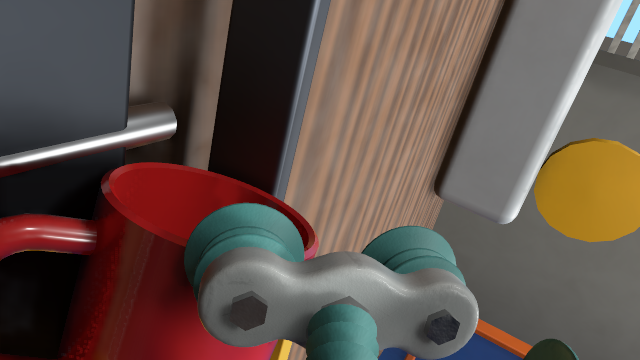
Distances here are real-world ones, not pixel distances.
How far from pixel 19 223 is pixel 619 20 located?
4.53 metres

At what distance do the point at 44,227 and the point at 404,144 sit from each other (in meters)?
0.53

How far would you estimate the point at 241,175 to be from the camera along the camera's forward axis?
21.0 centimetres

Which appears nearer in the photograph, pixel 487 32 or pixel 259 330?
pixel 259 330

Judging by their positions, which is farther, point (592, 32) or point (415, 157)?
point (592, 32)

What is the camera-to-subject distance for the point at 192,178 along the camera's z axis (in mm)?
198

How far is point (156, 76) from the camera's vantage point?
190 millimetres

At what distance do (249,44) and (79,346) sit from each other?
12.7 centimetres

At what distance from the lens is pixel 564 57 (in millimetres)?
794

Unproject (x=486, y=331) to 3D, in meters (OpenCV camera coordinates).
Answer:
(0.870, 0.791, 2.387)

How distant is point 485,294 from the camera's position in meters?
4.50

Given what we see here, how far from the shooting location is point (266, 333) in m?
0.11

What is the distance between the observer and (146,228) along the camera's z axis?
131 mm

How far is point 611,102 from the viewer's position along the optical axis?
3.56 meters

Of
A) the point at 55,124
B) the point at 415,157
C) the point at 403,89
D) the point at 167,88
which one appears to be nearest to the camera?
the point at 55,124

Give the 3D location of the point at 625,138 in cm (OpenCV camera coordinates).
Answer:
(239.4, -32.5, 358.2)

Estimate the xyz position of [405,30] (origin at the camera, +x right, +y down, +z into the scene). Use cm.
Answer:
(8.1, -14.2, 43.6)

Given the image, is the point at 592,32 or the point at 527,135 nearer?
the point at 592,32

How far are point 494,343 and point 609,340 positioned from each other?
2443 millimetres

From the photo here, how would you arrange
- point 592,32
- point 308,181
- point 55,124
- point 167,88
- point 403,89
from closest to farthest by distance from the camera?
point 55,124 → point 167,88 → point 308,181 → point 403,89 → point 592,32

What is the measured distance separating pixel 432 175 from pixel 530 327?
411.4 centimetres

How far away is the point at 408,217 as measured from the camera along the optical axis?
895 mm

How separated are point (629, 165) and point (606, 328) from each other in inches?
157.74
